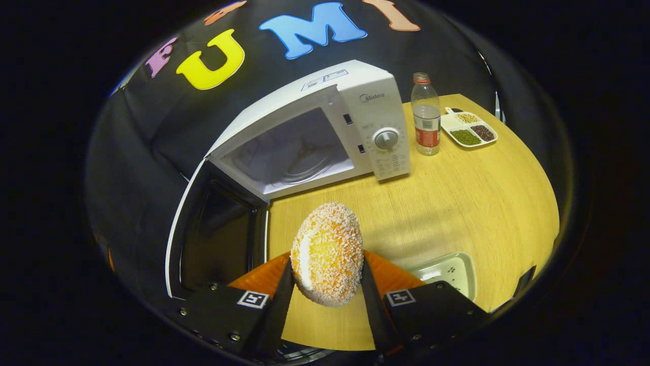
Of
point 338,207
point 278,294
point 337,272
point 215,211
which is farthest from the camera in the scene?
point 215,211

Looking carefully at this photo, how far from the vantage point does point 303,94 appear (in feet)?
0.704

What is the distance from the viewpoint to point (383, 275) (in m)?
0.093

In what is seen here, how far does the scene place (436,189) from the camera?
278 mm

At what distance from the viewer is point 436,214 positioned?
253 millimetres

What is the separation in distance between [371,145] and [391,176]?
110 mm

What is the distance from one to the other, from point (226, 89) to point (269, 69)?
0.195 m

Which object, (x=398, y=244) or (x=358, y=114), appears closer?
(x=358, y=114)

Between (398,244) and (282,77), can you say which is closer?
(398,244)

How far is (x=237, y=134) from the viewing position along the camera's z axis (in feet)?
0.846

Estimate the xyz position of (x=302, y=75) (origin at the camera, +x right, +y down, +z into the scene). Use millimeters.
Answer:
(-83, -462, 458)

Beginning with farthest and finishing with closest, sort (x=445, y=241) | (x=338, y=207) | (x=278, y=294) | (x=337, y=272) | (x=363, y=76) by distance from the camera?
(x=445, y=241), (x=363, y=76), (x=338, y=207), (x=337, y=272), (x=278, y=294)

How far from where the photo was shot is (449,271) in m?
0.177

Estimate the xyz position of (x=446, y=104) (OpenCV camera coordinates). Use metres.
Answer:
(0.432, -0.335, 0.391)

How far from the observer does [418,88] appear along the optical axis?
210 millimetres

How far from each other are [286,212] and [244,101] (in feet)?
1.702

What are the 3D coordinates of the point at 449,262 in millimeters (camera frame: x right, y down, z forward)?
(210, 145, 187)

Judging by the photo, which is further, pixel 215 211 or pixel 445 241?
pixel 215 211

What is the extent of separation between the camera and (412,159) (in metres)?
0.345

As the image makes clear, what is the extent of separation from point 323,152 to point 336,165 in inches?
3.05

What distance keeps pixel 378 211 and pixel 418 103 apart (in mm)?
259

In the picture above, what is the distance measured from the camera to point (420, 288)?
64 mm

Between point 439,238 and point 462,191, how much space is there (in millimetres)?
122
